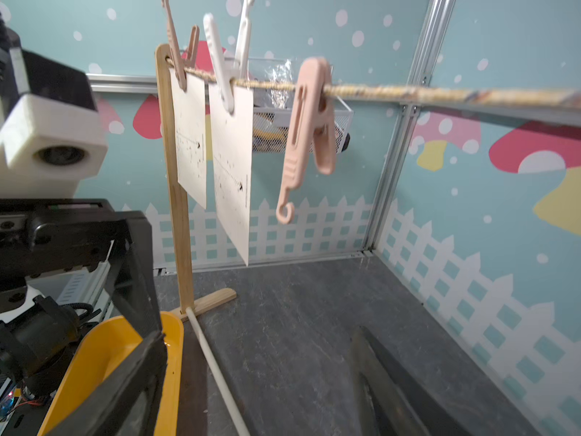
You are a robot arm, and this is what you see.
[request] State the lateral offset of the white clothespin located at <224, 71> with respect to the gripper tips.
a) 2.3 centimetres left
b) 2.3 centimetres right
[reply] a
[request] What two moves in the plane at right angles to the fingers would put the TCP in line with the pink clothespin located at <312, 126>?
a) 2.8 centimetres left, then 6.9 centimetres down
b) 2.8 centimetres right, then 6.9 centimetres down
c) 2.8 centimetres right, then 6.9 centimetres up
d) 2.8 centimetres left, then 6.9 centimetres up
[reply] c
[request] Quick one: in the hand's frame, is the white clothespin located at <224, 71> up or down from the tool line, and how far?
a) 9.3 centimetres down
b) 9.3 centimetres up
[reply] b
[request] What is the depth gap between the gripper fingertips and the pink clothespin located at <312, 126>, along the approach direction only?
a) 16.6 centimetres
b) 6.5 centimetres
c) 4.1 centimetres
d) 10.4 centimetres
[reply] b
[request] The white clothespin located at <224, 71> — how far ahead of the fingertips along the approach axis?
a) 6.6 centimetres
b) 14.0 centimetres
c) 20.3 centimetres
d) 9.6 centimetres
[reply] b
